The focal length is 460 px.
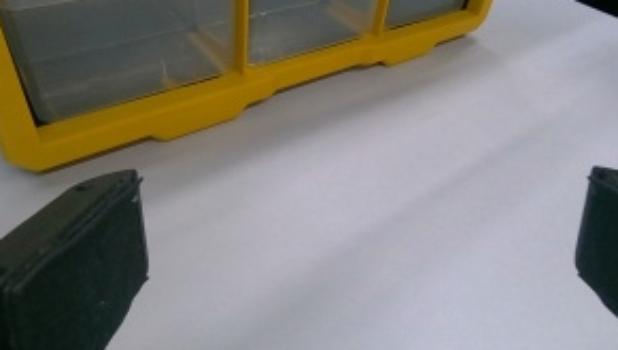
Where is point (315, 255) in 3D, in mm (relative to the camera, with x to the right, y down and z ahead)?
(3, 39, 228)

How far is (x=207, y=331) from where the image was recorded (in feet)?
0.634

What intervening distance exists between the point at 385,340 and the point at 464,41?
0.312m

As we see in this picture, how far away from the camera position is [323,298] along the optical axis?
21.2 cm

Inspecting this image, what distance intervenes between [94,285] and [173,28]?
0.198 meters

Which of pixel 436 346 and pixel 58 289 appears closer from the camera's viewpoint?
pixel 58 289

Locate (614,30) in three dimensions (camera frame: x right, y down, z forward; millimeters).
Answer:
(327, -155, 482)

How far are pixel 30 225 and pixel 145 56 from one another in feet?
0.634

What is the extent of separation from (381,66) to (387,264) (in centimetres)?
18.9

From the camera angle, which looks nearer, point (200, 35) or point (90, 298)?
point (90, 298)

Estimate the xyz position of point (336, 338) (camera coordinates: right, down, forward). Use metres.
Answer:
(0.012, 0.069, 0.198)

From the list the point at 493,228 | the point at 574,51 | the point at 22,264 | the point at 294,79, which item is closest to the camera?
the point at 22,264

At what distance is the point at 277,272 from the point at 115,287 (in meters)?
0.139

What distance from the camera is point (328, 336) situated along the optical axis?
199 millimetres

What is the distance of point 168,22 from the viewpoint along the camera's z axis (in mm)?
240

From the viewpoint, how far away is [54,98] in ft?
0.751

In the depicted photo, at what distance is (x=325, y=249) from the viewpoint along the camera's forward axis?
23.2cm

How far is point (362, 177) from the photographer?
0.894 feet

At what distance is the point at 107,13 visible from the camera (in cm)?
21.8

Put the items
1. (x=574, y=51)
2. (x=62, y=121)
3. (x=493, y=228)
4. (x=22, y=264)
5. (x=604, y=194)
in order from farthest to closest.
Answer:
(x=574, y=51) → (x=493, y=228) → (x=62, y=121) → (x=604, y=194) → (x=22, y=264)

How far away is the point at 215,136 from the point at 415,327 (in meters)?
0.158

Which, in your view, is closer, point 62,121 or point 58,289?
point 58,289

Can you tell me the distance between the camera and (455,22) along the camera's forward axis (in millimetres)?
392
